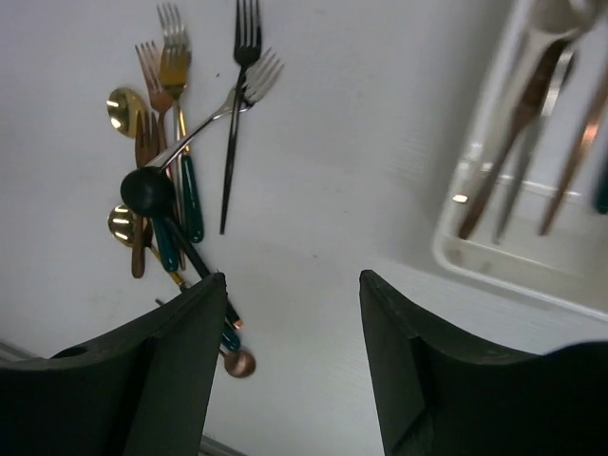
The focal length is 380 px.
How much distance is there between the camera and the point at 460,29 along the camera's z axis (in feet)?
1.001

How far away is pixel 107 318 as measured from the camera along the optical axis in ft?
1.294

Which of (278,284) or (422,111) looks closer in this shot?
(422,111)

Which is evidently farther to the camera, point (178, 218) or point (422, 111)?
point (178, 218)

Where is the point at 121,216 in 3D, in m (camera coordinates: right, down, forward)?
(-0.184, -0.015, 0.372)

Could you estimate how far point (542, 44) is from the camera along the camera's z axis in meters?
0.275

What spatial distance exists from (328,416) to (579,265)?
251 mm

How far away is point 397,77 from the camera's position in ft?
1.043

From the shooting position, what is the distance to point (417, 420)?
72 mm

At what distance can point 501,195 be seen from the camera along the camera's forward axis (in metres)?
0.303

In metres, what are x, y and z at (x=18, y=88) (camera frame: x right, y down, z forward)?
(-0.309, -0.153, 0.399)

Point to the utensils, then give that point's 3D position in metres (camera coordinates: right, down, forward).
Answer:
(190, 204), at (-0.109, -0.025, 0.355)

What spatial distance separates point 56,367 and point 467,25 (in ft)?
1.163

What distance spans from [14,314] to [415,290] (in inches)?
17.21

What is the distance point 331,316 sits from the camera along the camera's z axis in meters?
0.345

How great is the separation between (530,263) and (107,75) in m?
0.430

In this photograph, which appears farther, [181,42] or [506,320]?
[181,42]

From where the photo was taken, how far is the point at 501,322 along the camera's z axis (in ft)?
1.031
